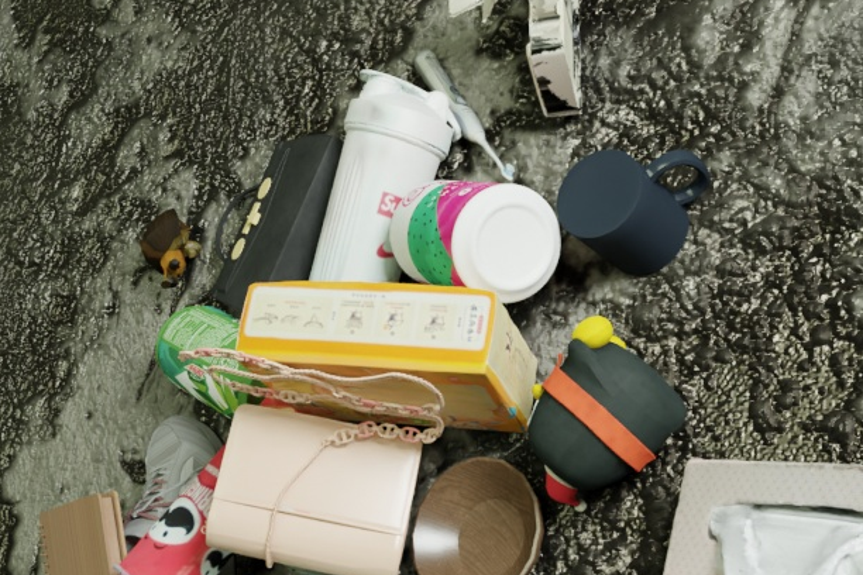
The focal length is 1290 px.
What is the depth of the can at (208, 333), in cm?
118.3
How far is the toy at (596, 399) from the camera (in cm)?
92.0
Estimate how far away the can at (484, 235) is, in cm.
101.9
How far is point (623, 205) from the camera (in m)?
0.929
